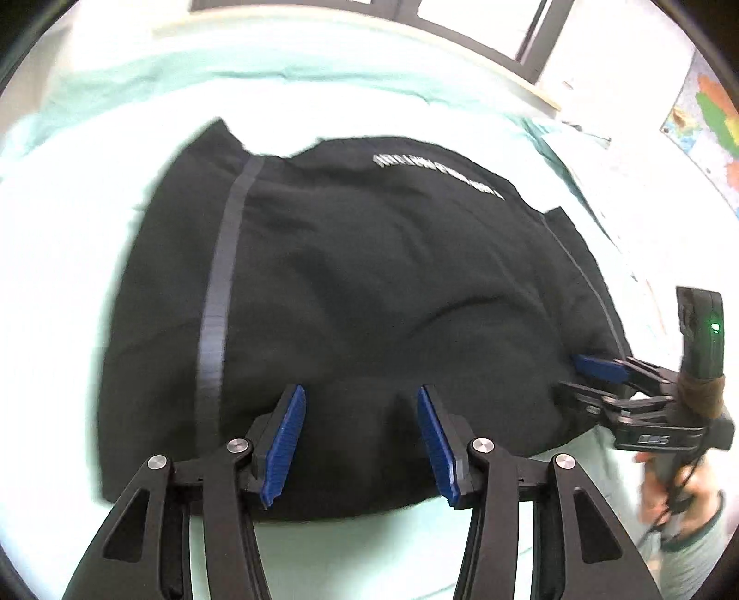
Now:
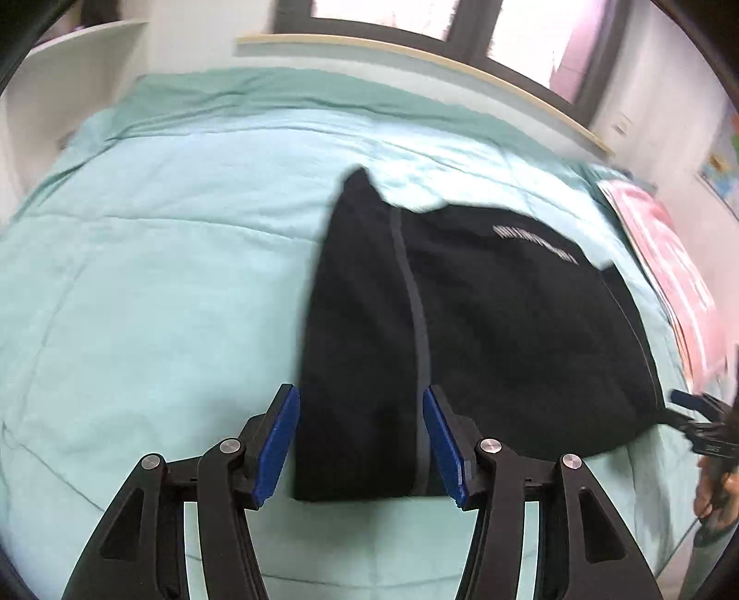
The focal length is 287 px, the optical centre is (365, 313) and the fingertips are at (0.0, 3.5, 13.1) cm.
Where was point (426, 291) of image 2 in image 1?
[247, 242]
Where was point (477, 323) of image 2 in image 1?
[317, 276]
